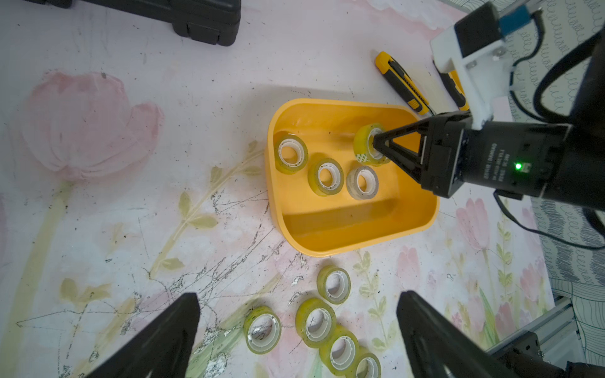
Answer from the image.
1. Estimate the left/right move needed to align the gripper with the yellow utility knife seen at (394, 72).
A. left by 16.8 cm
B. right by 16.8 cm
B
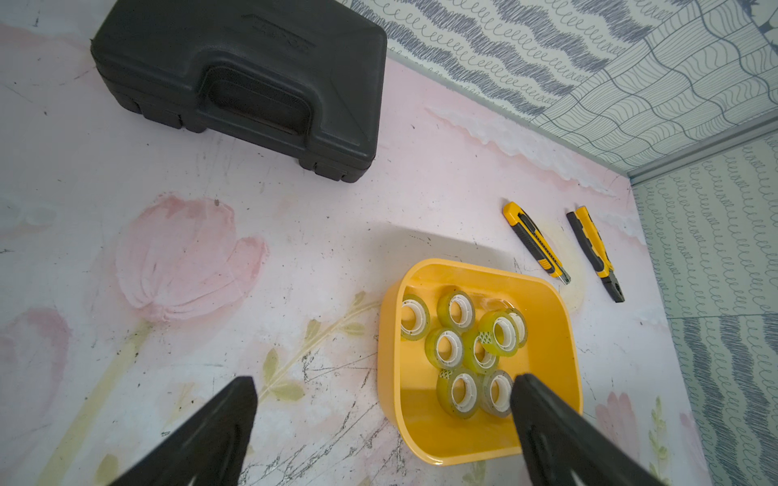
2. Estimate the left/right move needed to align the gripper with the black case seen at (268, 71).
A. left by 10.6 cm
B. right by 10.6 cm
A
